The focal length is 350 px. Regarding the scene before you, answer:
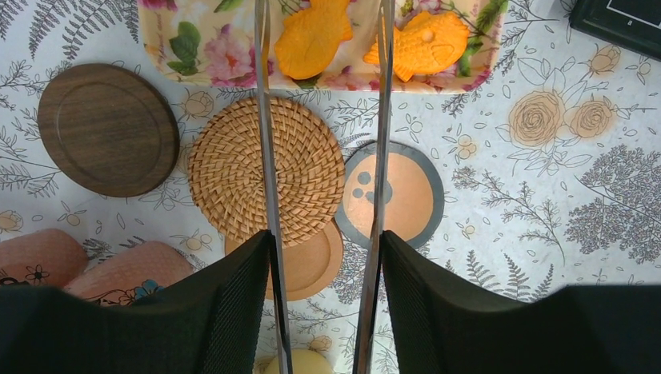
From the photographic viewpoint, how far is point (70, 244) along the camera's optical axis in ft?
0.83

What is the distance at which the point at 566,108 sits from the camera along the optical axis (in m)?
0.24

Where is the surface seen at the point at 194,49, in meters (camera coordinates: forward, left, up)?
(0.216, 0.085, 0.086)

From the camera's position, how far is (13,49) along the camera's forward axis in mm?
216

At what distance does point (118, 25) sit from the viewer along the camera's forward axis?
0.697ft

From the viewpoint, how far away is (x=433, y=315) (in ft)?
0.24

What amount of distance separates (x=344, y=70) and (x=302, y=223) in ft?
0.35

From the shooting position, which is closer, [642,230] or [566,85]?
[566,85]

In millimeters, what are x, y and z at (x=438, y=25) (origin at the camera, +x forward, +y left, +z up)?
(200, -63, 94)

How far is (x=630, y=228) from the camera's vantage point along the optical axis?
0.27m

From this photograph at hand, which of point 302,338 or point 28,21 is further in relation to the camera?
point 302,338

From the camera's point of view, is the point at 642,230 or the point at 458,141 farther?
the point at 642,230

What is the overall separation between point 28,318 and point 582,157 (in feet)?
1.01

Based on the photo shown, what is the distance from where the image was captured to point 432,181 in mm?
253

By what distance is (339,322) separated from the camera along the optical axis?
0.966ft

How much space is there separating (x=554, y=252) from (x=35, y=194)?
40.1 centimetres

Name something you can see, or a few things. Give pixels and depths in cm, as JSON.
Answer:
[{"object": "woven coaster", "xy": [232, 172], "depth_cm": 23.4}]

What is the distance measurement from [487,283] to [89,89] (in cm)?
32.7
